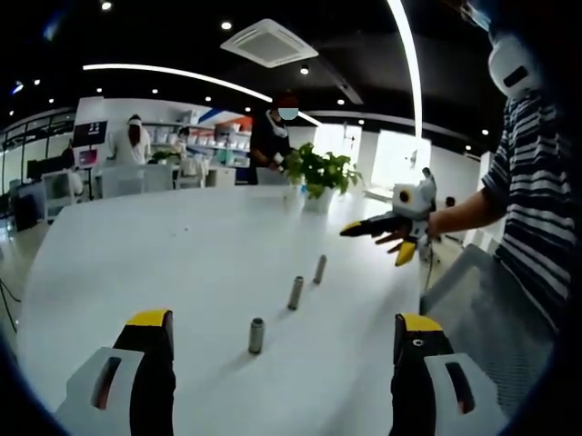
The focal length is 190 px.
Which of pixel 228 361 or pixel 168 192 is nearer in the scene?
pixel 228 361

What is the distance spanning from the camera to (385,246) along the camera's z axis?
1.987 feet

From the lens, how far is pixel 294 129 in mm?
5747

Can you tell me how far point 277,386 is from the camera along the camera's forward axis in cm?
15.2

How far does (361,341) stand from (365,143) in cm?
552.0

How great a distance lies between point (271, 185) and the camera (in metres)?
1.61

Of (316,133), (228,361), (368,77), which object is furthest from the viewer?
(316,133)

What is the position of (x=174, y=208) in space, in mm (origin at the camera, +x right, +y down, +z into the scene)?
(-448, -67, 662)

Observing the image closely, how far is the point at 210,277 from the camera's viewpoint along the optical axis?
32.1 centimetres

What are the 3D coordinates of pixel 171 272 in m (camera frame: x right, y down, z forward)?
(-0.219, 0.087, 0.307)

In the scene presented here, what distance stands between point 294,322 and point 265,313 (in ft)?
0.14

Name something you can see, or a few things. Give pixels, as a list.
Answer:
- striped shirt (536, 182)

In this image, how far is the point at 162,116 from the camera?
3502 mm

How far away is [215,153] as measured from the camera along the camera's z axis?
4172mm

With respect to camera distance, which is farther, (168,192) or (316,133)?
(316,133)

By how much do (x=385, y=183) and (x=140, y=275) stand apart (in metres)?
5.22

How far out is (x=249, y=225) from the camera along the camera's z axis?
610mm

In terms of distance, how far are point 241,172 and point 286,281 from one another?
4.06m
